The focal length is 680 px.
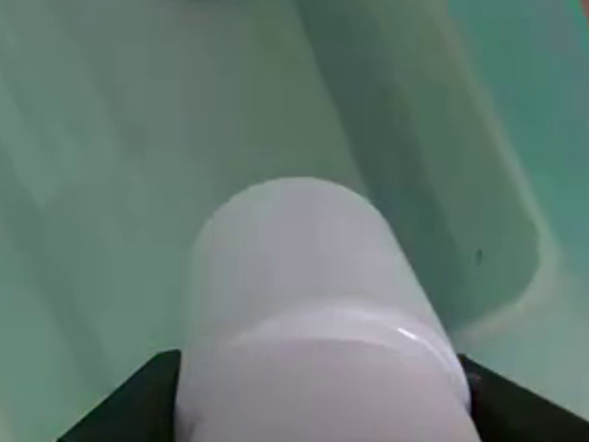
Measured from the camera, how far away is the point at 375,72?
0.178 metres

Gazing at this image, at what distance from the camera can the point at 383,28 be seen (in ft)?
0.577

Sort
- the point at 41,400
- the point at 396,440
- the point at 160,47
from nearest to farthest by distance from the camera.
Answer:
the point at 396,440 < the point at 160,47 < the point at 41,400

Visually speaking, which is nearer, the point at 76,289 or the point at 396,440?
the point at 396,440

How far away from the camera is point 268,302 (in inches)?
3.31

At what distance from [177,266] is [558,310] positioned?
0.344ft

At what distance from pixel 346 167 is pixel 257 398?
11.7cm

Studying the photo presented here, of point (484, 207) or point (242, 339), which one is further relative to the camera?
point (484, 207)

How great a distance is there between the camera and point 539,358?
190mm

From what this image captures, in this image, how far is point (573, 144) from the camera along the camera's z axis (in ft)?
0.586

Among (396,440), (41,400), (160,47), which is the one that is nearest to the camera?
(396,440)

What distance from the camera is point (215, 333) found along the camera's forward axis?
8.6 centimetres

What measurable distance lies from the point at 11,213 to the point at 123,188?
0.034 meters

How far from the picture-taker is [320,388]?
7.1 cm

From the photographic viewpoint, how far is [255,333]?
80mm

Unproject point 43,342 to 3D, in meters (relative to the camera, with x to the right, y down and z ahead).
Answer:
(-0.075, 0.036, 0.199)

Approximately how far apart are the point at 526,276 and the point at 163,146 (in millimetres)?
104

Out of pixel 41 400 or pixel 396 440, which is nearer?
pixel 396 440

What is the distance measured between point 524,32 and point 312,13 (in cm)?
5.3

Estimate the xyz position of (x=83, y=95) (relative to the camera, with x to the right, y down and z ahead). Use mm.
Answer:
(-57, -34, 184)

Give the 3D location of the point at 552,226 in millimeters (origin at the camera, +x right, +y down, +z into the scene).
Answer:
(67, 2, 183)

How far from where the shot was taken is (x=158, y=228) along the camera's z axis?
190 millimetres

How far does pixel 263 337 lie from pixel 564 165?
0.417 feet
